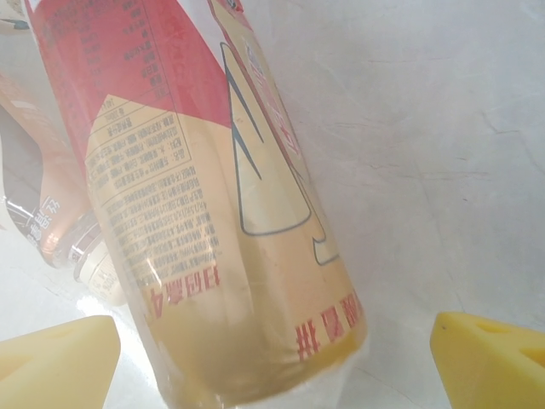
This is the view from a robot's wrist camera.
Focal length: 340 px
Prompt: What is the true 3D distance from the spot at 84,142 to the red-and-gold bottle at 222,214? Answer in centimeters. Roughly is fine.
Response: Approx. 4 centimetres

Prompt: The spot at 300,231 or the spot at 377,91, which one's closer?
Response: The spot at 300,231

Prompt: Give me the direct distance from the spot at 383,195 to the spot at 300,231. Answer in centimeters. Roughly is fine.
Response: Approx. 6 centimetres

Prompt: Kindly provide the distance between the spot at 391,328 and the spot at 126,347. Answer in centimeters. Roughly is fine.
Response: Approx. 11 centimetres

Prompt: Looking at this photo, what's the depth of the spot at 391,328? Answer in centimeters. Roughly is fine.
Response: Approx. 13 centimetres

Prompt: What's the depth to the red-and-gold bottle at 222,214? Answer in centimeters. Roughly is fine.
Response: Approx. 8 centimetres

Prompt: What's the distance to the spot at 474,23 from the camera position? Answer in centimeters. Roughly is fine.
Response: Approx. 13 centimetres

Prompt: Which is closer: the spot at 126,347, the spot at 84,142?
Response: The spot at 84,142

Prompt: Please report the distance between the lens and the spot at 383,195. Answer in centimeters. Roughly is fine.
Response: Approx. 13 centimetres

